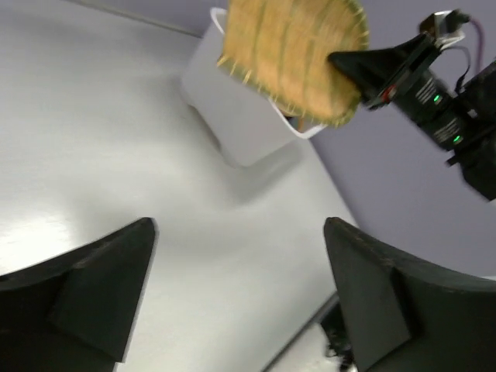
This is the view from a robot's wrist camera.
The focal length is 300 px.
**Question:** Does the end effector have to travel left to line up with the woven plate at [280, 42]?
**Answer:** no

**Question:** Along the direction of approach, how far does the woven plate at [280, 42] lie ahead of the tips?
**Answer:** about 26.8 cm

